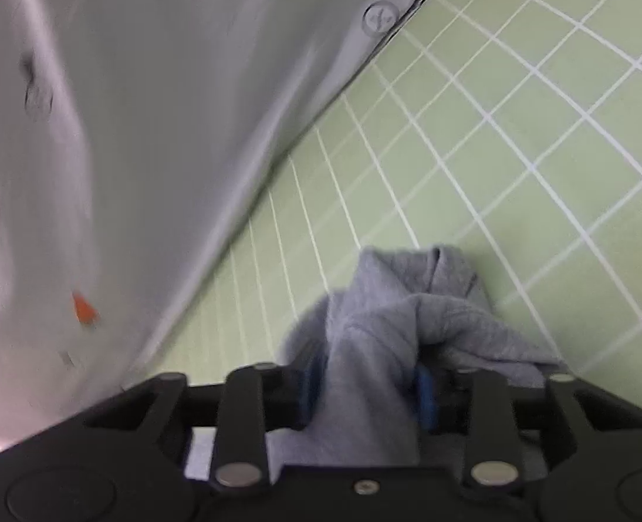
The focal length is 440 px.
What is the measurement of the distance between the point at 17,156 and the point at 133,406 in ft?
1.130

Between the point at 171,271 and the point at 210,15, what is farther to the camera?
the point at 171,271

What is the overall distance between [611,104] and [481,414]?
15.7 centimetres

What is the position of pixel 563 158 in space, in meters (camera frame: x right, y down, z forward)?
(0.106, -0.045, 0.168)

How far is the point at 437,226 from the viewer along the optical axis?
8.69 inches

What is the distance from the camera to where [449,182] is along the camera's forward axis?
8.72 inches

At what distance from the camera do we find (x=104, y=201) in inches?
14.82

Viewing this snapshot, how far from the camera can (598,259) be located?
145mm

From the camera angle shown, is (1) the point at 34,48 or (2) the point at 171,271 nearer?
(1) the point at 34,48

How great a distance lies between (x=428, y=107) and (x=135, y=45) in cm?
21.9

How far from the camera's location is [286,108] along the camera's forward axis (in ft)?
1.173

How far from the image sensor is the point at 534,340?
160 millimetres

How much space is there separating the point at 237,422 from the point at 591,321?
5.29 inches

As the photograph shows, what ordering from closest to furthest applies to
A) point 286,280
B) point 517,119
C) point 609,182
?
point 609,182 < point 517,119 < point 286,280

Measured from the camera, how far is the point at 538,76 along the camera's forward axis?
0.187 metres

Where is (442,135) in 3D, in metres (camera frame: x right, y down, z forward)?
(0.068, -0.071, 0.234)

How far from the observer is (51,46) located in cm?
25.2

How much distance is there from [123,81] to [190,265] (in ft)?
0.703

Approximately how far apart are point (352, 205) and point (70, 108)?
240mm

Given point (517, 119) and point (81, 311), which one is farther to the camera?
point (81, 311)

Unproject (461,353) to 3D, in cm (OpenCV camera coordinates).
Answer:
(4.1, 2.8, 12.4)

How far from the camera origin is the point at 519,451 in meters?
0.060

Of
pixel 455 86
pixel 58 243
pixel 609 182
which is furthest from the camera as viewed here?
pixel 58 243
